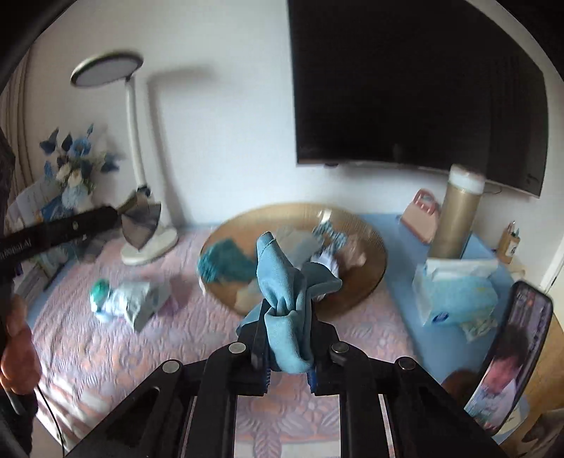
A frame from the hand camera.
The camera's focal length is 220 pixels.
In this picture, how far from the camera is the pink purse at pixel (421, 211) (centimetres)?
41.1
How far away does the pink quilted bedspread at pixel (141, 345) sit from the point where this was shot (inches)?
9.7
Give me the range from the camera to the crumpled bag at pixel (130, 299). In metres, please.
0.255
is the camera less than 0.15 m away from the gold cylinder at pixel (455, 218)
nope
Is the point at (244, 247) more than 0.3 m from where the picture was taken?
yep
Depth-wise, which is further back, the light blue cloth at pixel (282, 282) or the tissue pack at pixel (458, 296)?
tissue pack
